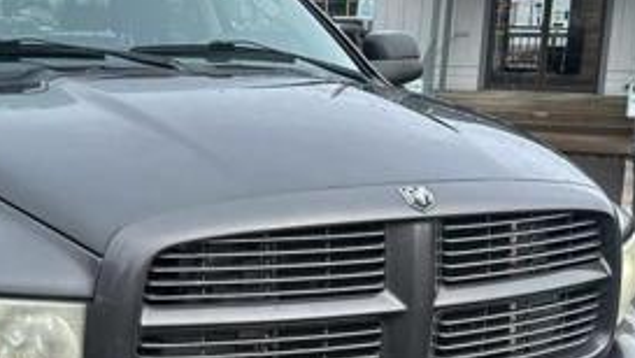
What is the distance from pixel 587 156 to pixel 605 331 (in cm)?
1140

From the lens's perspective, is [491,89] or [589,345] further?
[491,89]

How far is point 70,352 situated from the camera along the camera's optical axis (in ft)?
6.01

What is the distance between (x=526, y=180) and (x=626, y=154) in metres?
11.8

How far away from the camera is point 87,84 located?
2.68m

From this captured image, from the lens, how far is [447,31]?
65.1 feet

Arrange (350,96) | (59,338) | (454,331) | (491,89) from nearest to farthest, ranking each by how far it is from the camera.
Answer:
(59,338) < (454,331) < (350,96) < (491,89)

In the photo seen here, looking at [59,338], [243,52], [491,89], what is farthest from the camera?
[491,89]

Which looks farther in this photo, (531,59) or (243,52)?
(531,59)

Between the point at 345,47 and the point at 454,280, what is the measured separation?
1738 millimetres

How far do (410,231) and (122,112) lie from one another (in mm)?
764

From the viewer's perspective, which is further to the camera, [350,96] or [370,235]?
[350,96]

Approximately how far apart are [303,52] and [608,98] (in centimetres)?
1607

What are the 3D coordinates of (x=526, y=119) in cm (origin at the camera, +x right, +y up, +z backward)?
(316, 89, -1668)

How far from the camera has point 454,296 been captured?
213 cm

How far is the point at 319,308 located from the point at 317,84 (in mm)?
1105

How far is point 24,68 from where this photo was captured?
9.59ft

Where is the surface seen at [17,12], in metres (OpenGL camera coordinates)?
(-0.93, 0.52, -3.16)

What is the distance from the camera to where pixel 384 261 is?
2.05 meters

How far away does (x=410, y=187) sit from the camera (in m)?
2.12

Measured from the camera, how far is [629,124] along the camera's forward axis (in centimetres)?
1657

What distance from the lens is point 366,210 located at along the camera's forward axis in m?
2.01

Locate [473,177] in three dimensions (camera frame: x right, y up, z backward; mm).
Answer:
(320, 0, -2249)
